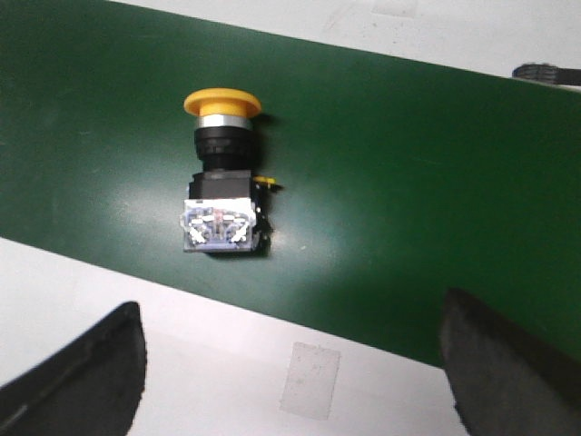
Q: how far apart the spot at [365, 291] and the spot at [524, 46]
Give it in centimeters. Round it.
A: approx. 21 centimetres
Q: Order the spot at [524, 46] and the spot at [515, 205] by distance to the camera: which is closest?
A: the spot at [515, 205]
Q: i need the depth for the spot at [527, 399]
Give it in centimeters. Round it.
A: approx. 8 centimetres
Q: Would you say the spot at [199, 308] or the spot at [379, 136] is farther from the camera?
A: the spot at [199, 308]
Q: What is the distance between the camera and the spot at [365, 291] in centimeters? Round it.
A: approx. 22 centimetres
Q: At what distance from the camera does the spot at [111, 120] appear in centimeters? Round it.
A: approx. 25 centimetres
